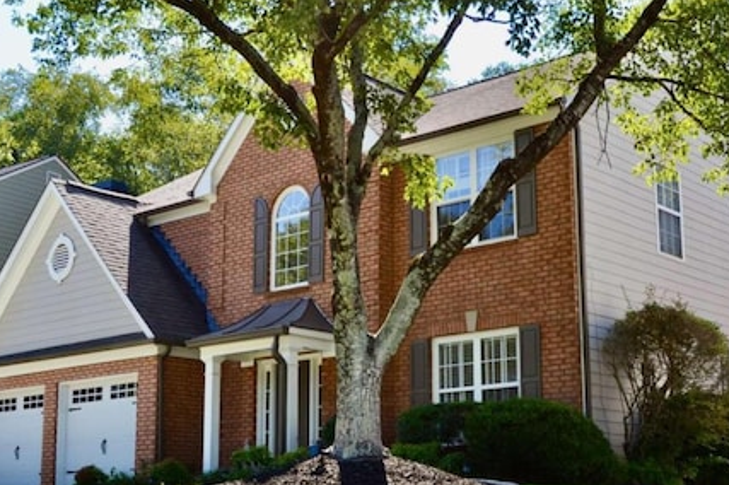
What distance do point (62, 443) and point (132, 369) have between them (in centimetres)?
286

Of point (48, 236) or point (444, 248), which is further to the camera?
point (48, 236)

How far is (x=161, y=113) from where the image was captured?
16091 mm

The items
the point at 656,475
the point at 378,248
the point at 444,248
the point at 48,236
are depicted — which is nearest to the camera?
the point at 444,248

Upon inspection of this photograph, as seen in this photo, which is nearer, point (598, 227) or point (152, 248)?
point (598, 227)

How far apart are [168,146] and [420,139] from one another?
28.1m

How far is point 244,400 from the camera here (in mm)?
21357

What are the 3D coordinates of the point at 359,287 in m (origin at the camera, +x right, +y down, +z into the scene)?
(-0.06, 0.55, 12.87)

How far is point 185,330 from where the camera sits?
863 inches

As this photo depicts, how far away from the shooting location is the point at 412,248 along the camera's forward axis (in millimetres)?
19422

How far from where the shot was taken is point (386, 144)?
14053 mm

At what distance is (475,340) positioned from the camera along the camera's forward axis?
1846 cm

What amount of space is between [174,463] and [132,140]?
2449cm

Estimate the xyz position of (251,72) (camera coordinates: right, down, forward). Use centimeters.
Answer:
(-172, -260, 1668)

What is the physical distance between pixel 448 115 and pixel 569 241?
4069 millimetres

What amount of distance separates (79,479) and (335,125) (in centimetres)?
1085

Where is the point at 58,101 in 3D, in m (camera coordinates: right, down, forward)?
(-12.77, -5.88, 46.06)

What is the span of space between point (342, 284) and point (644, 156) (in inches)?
364

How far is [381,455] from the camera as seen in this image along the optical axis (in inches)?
485

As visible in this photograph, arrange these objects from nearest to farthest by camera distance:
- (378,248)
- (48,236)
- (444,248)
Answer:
(444,248)
(378,248)
(48,236)

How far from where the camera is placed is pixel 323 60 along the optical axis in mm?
13073

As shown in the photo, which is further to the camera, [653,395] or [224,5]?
[653,395]

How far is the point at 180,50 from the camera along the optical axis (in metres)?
16.2
